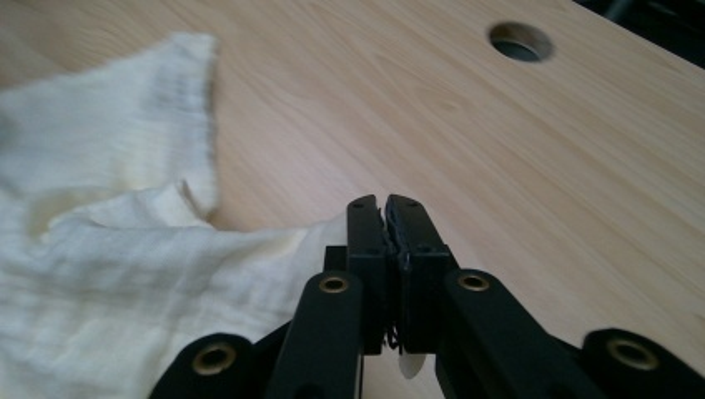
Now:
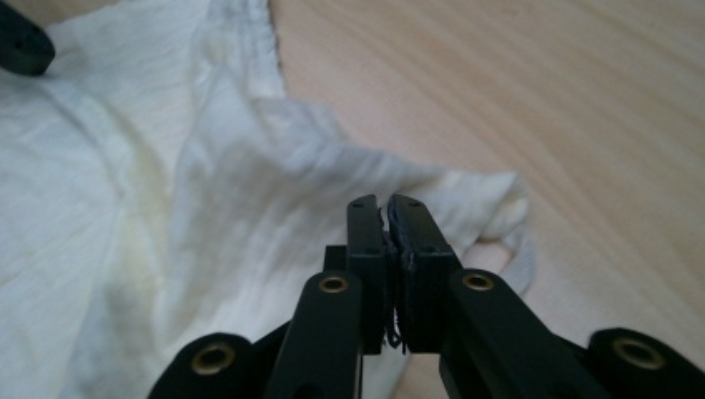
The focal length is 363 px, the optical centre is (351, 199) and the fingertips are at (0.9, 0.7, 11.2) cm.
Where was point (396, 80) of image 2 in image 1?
[332, 175]
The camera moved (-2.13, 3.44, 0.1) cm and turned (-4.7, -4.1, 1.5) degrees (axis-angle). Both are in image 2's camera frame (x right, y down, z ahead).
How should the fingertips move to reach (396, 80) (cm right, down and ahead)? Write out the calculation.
In image 1: (332, 175)
Lens distortion: small
With the camera's turn undone = (332, 175) rotated by (4.7, 4.1, -1.5) degrees = (357, 145)
Shift in y = 145 − 80 = 65 px
Pixels from centre = 145 − 199 = -54 px
Depth = (focal length × move down − pixels from centre × move ahead) ÷ shift = (363 × 3.44 − (-54) × 0.1) ÷ 65 = (1248.72 − (-5.4)) ÷ 65 = 1254.12 ÷ 65 = 19.3 cm
Right of the camera = (x − centre x) × depth ÷ focal length = (396 − 351) × 19.3 ÷ 363 = 2.4 cm
Down from the camera = (y − centre y) × depth ÷ focal length = (80 − 199) × 19.3 ÷ 363 = -6.3 cm
From the fingertips = (right, down, depth) − fingertips = (2.4, -6.3, 19.3) − (0.9, 0.7, 11.2) = (1.5, -7.0, 8.1) cm
Between the fingers? no
